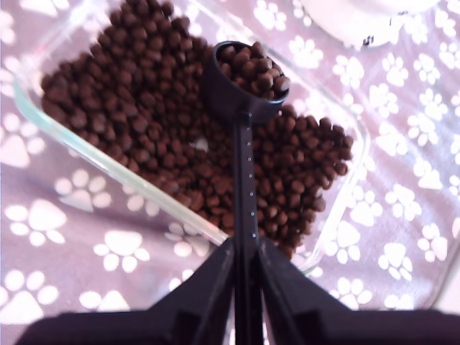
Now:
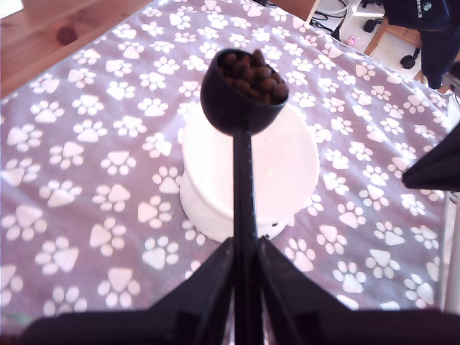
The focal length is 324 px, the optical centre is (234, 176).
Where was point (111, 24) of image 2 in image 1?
out of view
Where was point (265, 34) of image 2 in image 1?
out of view
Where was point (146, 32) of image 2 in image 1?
out of view
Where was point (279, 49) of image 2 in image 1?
out of view
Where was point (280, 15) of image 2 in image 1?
out of view
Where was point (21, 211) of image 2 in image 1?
out of view
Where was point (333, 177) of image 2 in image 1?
[443, 18]
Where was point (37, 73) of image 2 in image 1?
out of view
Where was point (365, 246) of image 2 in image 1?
[455, 87]
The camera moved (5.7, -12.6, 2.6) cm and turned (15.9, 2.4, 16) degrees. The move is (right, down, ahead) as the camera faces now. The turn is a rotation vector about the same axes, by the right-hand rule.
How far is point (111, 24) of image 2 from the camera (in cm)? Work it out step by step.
Match in image 1: out of view, so can't triangulate
Depth by eye ≈ 46.5 cm
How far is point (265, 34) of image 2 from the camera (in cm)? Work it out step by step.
Match in image 1: out of view, so can't triangulate
Depth by eye ≈ 53.2 cm
